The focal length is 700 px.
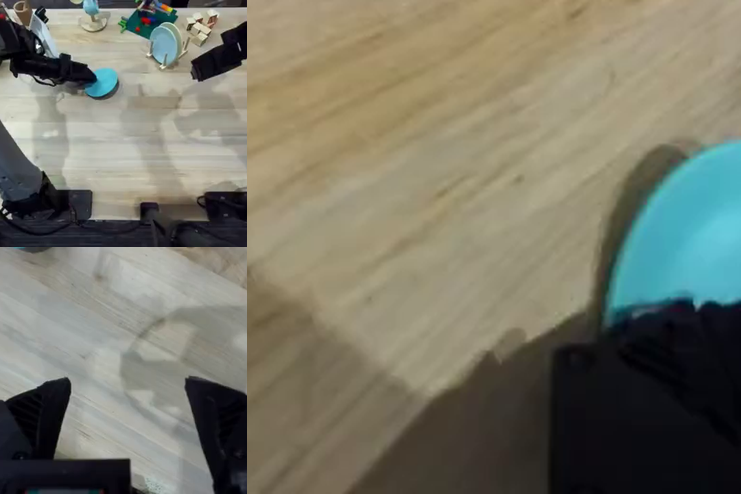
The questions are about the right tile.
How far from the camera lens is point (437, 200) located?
0.481 feet

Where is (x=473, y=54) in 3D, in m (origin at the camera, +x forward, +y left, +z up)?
(0.153, 0.004, 0.042)

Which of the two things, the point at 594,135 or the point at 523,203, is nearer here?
the point at 523,203

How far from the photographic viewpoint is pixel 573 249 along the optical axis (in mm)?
182

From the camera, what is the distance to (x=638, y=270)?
194 mm

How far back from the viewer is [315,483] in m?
0.126

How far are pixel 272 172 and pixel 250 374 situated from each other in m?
0.033

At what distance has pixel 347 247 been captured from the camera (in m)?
0.130

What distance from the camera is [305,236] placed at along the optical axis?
124 mm

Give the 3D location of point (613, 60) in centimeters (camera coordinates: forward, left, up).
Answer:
(19.4, -3.3, 5.2)

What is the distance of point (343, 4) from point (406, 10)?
15 mm

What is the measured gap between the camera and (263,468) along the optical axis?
118 millimetres

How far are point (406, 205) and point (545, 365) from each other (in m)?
0.059

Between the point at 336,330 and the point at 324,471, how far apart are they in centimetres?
2.6

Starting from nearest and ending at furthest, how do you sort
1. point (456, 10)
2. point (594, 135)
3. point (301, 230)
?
point (301, 230) < point (456, 10) < point (594, 135)

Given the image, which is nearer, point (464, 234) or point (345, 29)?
point (345, 29)

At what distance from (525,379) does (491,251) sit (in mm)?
34

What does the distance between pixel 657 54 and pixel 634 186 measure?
0.050 m

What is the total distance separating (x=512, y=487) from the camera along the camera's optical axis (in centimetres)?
16.6

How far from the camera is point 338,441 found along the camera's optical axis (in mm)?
129

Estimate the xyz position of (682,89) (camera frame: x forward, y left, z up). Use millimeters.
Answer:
(225, -61, 51)

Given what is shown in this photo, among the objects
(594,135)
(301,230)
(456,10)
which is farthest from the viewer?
(594,135)

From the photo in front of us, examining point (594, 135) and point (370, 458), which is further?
point (594, 135)
